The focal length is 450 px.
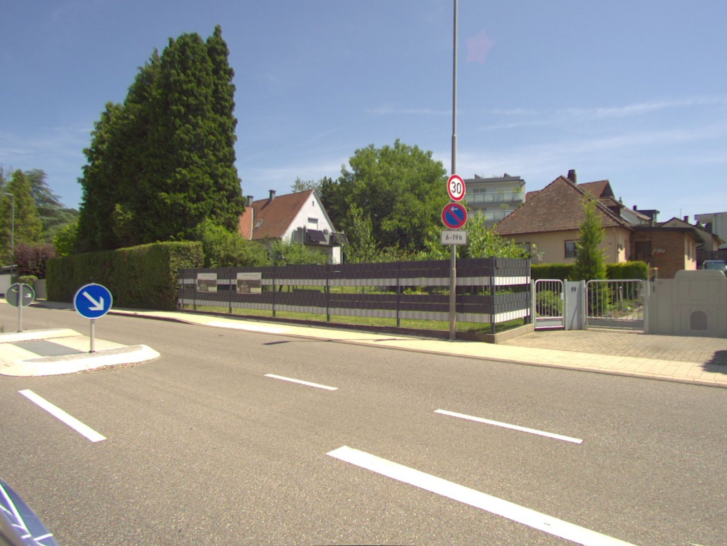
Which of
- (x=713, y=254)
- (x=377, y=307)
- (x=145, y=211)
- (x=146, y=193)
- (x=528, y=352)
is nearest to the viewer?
(x=528, y=352)

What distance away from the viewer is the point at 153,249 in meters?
19.6

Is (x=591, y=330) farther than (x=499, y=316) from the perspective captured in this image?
Yes

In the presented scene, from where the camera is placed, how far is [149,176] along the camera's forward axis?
2263 centimetres

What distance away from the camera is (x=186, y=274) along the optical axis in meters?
18.5

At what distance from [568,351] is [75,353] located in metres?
9.95

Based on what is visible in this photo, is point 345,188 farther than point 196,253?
Yes

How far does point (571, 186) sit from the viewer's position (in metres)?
32.3

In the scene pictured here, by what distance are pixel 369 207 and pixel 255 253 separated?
26.3 metres

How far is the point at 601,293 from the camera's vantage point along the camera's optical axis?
1361 cm

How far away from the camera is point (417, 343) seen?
32.5 ft

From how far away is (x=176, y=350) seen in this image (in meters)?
9.90

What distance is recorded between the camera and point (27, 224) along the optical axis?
46.1 m

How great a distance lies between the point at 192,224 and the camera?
2197 cm

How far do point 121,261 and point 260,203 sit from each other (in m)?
24.9

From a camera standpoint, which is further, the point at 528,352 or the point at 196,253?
the point at 196,253

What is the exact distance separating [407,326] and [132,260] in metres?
15.1

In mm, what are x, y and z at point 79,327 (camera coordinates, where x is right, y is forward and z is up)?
(-9296, 14896, -1730)

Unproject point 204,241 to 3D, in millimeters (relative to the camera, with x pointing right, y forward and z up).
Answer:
(-7480, 21314, 1413)

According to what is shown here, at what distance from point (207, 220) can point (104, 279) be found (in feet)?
21.4

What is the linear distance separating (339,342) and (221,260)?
12.4 m

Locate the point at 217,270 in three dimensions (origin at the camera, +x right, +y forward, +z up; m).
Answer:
(-6.55, 20.44, 0.11)

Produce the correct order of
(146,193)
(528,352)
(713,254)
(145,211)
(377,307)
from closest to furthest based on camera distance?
(528,352) → (377,307) → (146,193) → (145,211) → (713,254)
